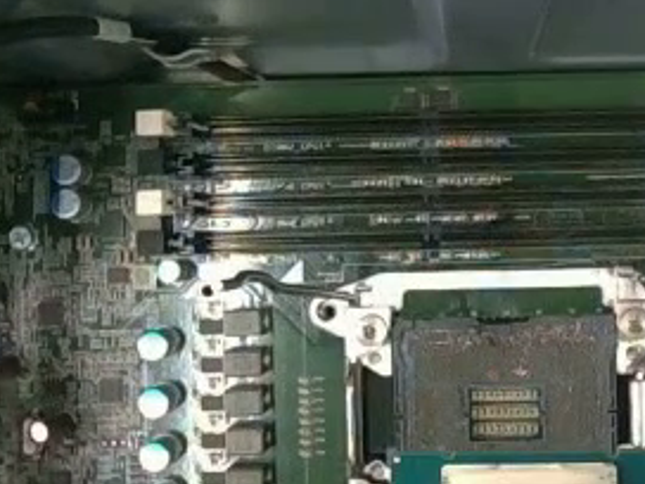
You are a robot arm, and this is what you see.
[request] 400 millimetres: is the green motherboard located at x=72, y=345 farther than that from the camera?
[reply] no
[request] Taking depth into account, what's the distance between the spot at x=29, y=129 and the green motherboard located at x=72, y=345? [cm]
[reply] My estimate is 6.0 centimetres.
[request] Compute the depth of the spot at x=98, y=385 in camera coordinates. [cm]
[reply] I'd say 26.7 centimetres.
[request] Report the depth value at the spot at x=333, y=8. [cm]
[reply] The depth is 18.8 centimetres.
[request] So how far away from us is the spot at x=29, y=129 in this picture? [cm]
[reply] It's roughly 27.1 centimetres from the lens.
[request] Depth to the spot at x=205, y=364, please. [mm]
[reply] The spot at x=205, y=364 sits about 261 millimetres away.
